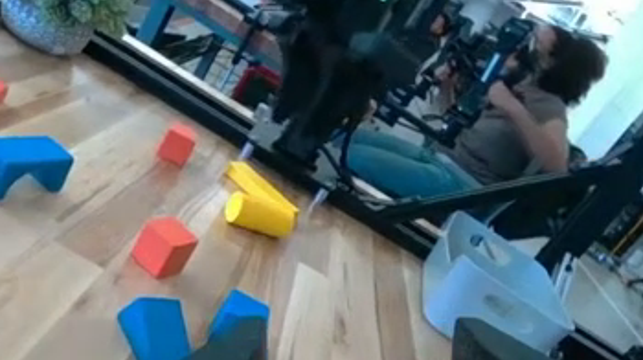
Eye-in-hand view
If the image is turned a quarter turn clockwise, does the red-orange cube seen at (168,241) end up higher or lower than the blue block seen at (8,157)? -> lower
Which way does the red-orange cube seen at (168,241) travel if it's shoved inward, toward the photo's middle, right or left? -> right
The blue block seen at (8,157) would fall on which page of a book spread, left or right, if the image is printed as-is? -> left
